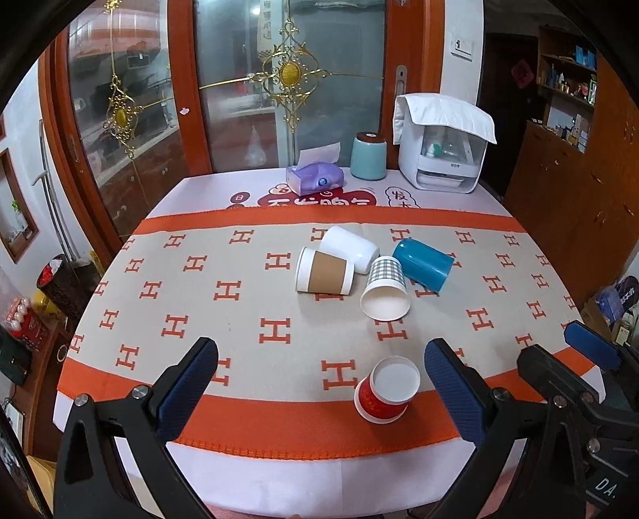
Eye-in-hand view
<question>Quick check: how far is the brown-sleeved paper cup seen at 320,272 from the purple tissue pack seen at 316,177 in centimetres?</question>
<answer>about 35.6 cm</answer>
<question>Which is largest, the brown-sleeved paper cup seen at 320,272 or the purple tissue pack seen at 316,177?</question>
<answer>the purple tissue pack</answer>
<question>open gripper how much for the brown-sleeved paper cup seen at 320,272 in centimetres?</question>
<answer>about 6.1 cm</answer>
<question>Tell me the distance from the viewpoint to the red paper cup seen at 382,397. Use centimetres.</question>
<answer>about 21.8 cm</answer>
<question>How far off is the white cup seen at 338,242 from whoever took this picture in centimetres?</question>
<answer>about 42.0 cm</answer>
